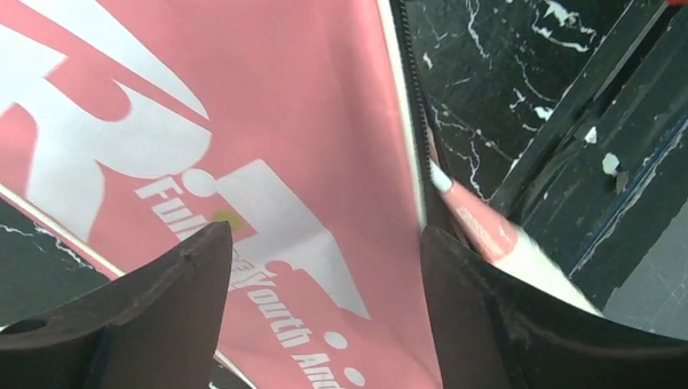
Prompt: distance from pixel column 559, row 26 to pixel column 661, row 126? Report lengths in mm.
Response: 119

Prompt: Pixel column 560, row 228 and pixel column 559, row 26: which is further from the camera?
Response: pixel column 560, row 228

Prompt: Compute the depth of pixel column 449, row 153 in camera coordinates. Report lengths in mm.
Response: 282

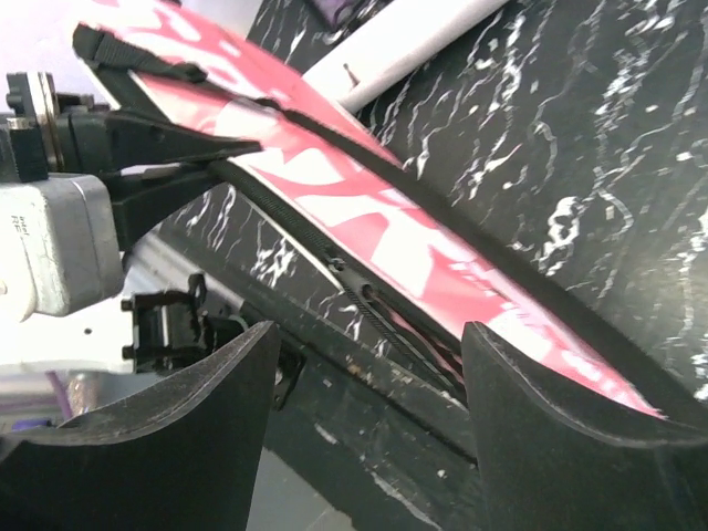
Prompt: distance from pixel column 230, row 63 to pixel column 378, row 283? Report lengths in mm.
Response: 212

Prompt: Pixel column 304, row 263 and pixel column 666, row 69: which is further from the camera?
Response: pixel column 304, row 263

Prompt: Compute the depth of pixel column 685, row 355 in camera coordinates. Report lengths in mm.
Response: 325

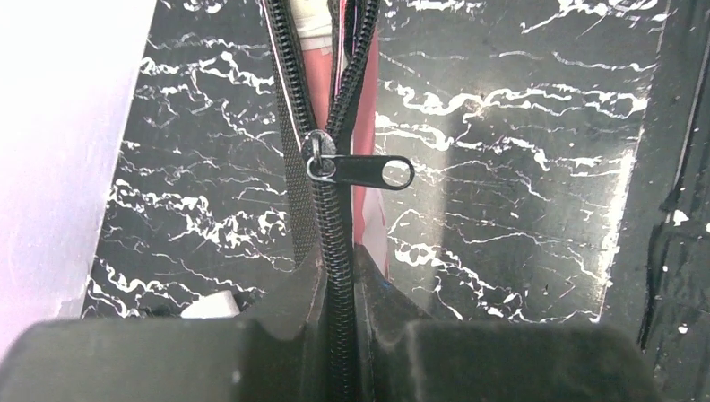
Prompt: distance from pixel column 584, row 171 to pixel column 546, row 169? Report lengths in mm.
Response: 34

Prompt: Pixel column 584, row 171 and pixel column 214, row 272: which is further from the camera?
Response: pixel column 214, row 272

Prompt: Compute the depth of pixel column 546, row 169 in camera coordinates. Report lengths in mm.
Response: 389

